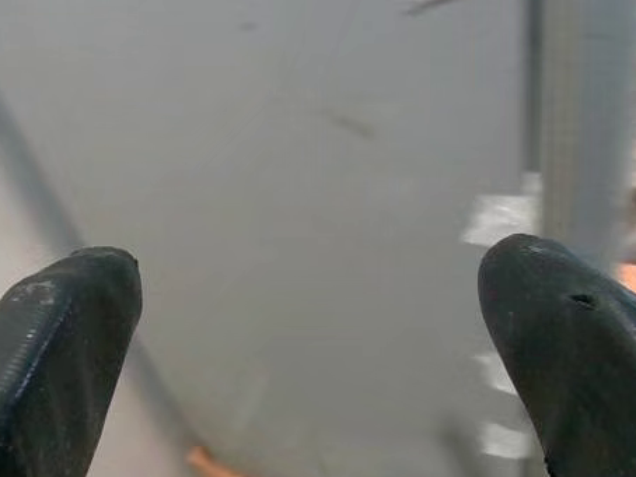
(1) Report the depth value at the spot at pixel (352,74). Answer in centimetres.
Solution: 29.7
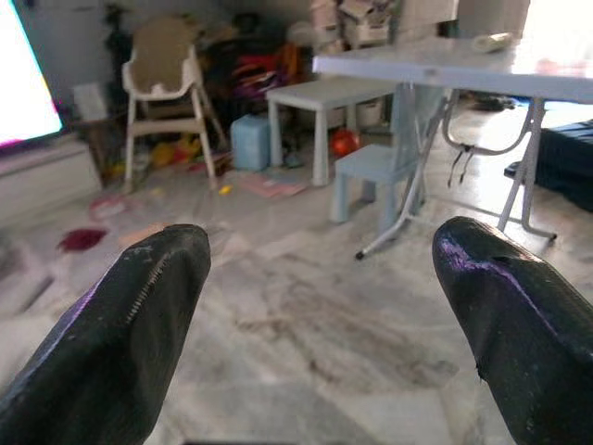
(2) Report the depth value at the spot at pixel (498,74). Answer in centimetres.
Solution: 83.3
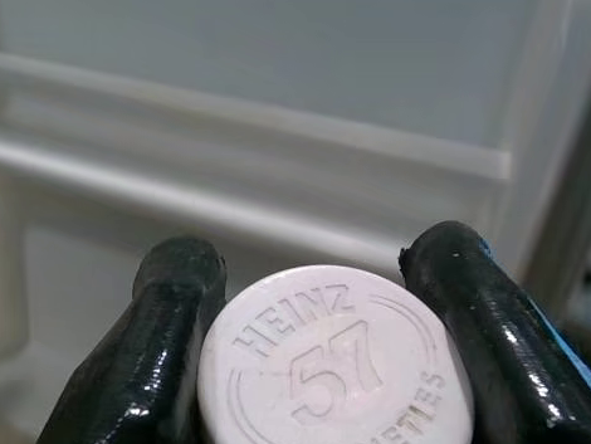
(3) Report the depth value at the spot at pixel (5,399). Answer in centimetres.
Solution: 36.6
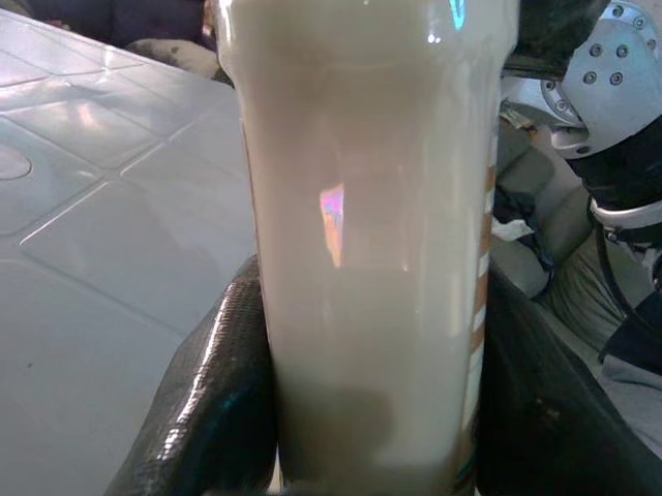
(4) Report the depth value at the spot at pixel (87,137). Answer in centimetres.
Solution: 29.4
